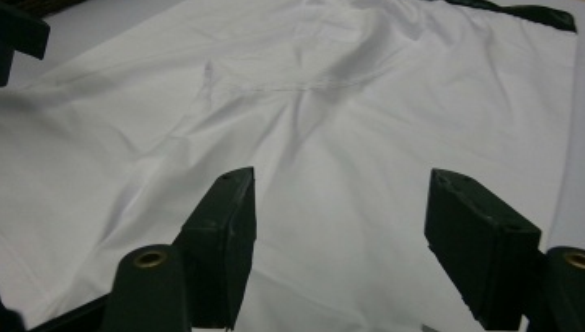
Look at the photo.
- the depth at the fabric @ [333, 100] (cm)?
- 26.7 cm
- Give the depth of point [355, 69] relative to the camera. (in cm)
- 29.2 cm
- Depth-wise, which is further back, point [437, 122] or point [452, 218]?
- Point [437, 122]
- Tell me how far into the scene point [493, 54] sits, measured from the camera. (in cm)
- 30.3 cm
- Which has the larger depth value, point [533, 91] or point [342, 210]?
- Point [533, 91]
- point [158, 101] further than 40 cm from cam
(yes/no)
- No
